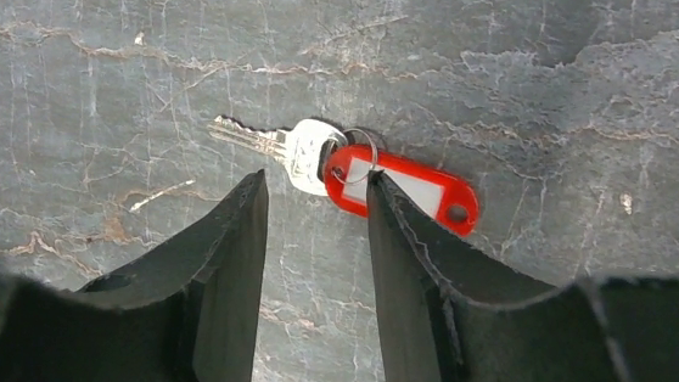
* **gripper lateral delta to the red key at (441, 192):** 37 millimetres right.
